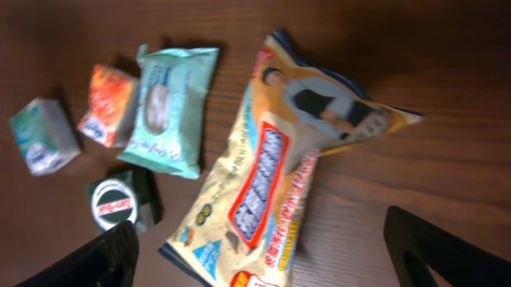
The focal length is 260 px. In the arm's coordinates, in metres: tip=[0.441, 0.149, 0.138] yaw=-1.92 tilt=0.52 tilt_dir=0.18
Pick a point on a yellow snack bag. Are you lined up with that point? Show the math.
Yellow snack bag: pixel (307, 114)
Going straight down, the gripper lands at: (281, 203)
Offset right in the image ≈ 0.015 m
Offset up in the image ≈ 0.053 m
Image right, in the arm's axes = (cos(yaw), sin(yaw)) = (cos(-1.92), sin(-1.92)) = (-0.342, -0.940)
Image up, in the arm's axes = (-sin(yaw), cos(yaw)) = (0.940, -0.342)
Move = offset right × image right + offset up × image up = 0.015 × (-0.342, -0.940) + 0.053 × (0.940, -0.342) = (0.045, -0.032) m
New position = tip + move = (0.441, 0.149) + (0.045, -0.032) = (0.486, 0.117) m
Length of the move = √(0.045² + (-0.032)²) = 0.055 m
Lined up (within 0.02 m)? 0.055 ≥ 0.02, so no
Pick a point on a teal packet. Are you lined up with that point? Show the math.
Teal packet: pixel (164, 144)
Going straight down, the gripper lands at: (281, 203)
Offset right in the image ≈ -0.115 m
Offset up in the image ≈ 0.035 m
Image right, in the arm's axes = (cos(yaw), sin(yaw)) = (cos(-1.92), sin(-1.92)) = (-0.342, -0.940)
Image up, in the arm's axes = (-sin(yaw), cos(yaw)) = (0.940, -0.342)
Move = offset right × image right + offset up × image up = -0.115 × (-0.342, -0.940) + 0.035 × (0.940, -0.342) = (0.072, 0.096) m
New position = tip + move = (0.441, 0.149) + (0.072, 0.096) = (0.513, 0.245) m
Length of the move = √(0.072² + 0.096²) = 0.120 m
Lined up (within 0.02 m)? 0.120 ≥ 0.02, so no
